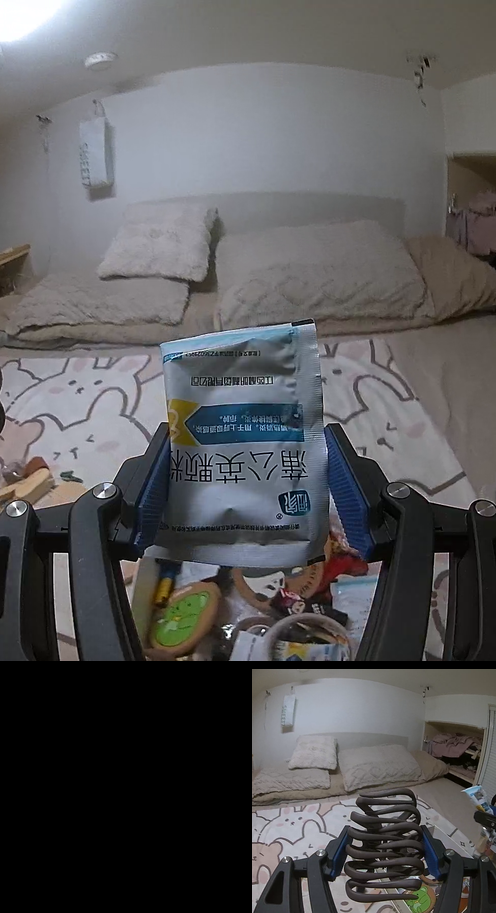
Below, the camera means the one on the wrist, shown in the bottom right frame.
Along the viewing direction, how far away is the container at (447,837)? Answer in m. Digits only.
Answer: 0.375
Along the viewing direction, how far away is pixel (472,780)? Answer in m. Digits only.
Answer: 0.940
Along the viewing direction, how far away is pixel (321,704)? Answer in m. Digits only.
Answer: 0.882
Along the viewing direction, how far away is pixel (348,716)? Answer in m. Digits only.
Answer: 1.038
